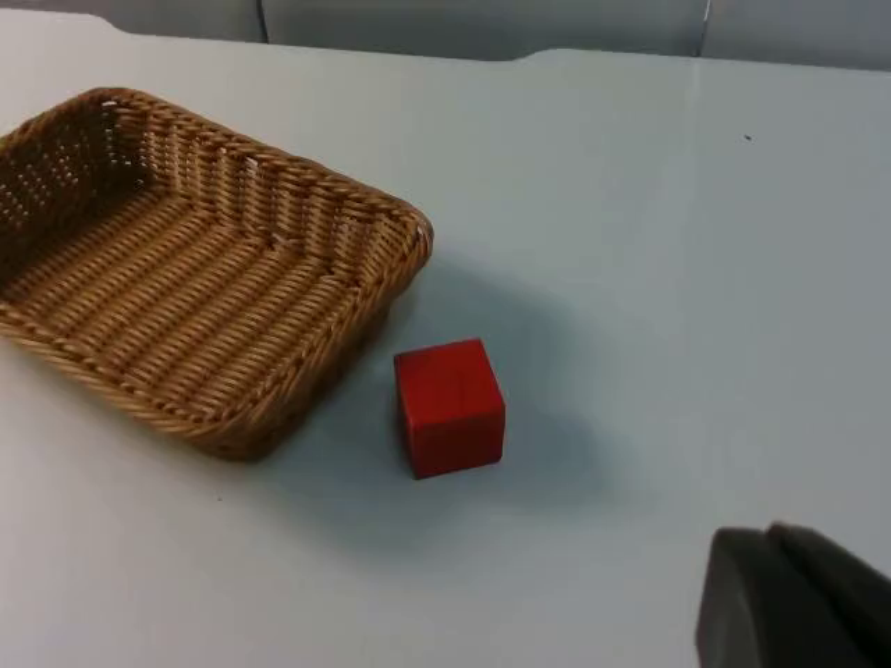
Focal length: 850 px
- If I flick the basket at 199,272 sideways toward whichever left-or-right border of the image is farthest, does it go left or right?
= right
- If the basket at 199,272 were knocked straight sideways toward the farther of the photo's left and right edges, which edge would it head for, right or left?
= right
